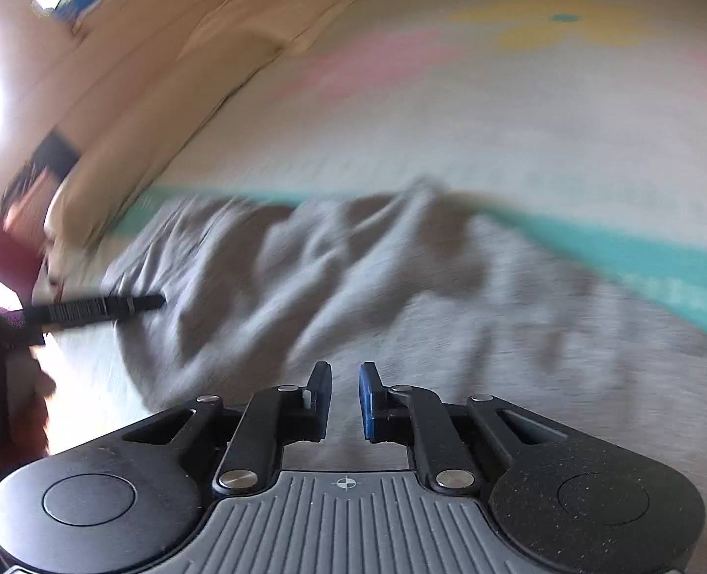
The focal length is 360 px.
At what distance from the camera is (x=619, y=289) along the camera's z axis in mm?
220

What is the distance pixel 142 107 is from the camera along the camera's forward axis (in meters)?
0.605

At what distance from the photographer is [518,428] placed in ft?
0.255

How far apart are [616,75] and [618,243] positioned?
0.945 feet

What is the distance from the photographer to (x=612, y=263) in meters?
0.231

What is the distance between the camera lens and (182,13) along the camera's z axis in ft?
2.506

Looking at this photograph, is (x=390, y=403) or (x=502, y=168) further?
(x=502, y=168)

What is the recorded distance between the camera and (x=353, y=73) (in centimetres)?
54.5

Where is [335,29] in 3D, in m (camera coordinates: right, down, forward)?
(-0.034, -0.594, 0.706)

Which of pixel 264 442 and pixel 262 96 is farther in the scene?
pixel 262 96

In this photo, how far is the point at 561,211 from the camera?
0.273 metres

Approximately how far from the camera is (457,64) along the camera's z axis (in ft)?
1.485

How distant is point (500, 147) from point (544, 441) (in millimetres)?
333

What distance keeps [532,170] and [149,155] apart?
641 mm

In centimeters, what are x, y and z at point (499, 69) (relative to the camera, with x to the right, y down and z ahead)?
(20.0, -29.5, 41.4)

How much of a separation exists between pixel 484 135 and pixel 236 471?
1.254 ft

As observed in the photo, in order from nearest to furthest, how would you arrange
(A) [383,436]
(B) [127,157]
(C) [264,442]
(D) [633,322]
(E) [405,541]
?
(E) [405,541] → (C) [264,442] → (A) [383,436] → (D) [633,322] → (B) [127,157]

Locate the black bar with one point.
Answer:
(88, 310)
